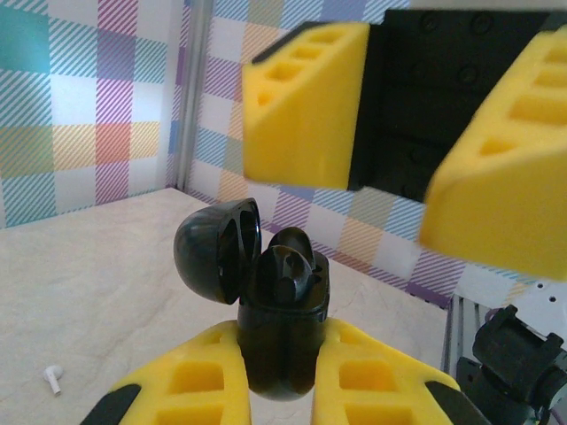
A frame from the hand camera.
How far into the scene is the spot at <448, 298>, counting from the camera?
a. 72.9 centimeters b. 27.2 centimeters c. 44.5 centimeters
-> a.
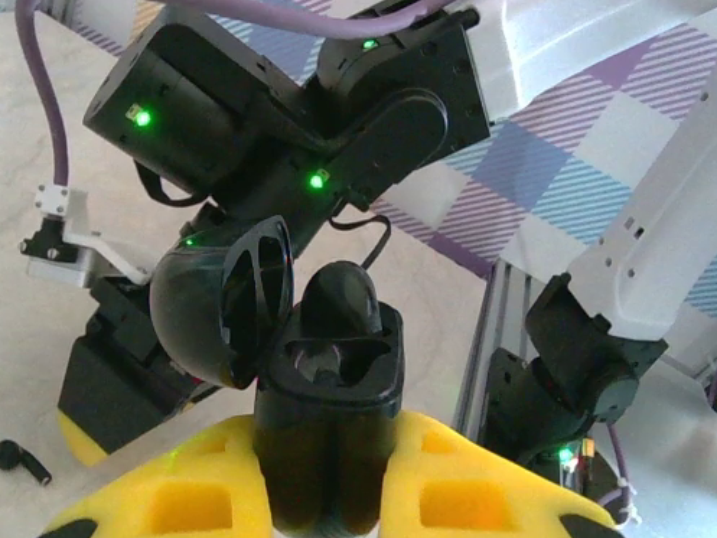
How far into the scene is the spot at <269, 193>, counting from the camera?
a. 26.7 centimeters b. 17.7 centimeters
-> a.
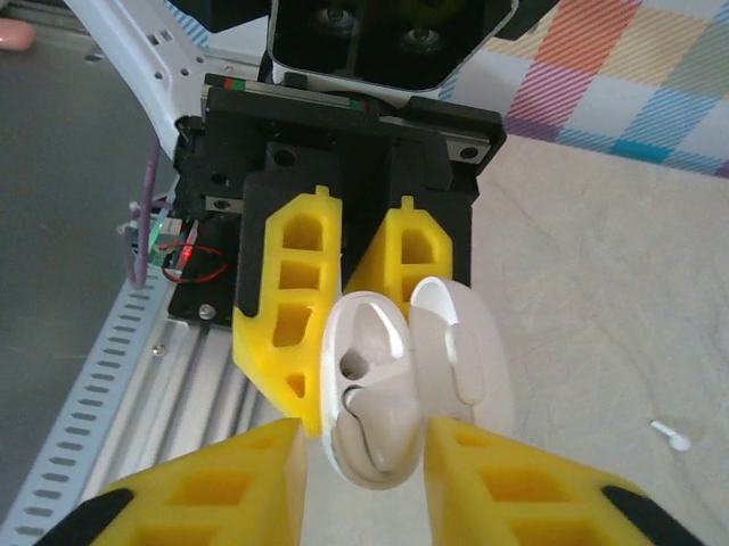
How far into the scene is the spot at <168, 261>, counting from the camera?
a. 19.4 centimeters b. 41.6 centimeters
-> b.
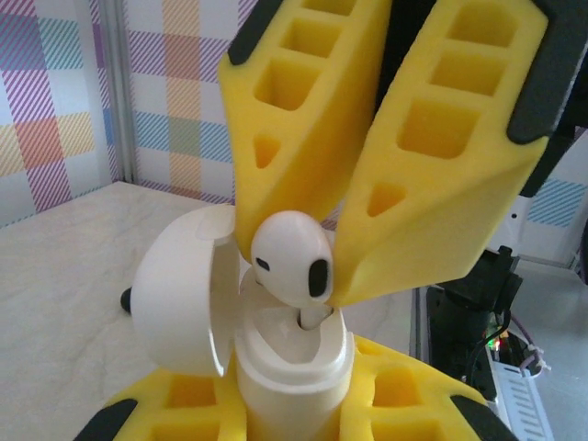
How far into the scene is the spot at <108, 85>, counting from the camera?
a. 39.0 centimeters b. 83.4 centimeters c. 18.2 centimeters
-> b.
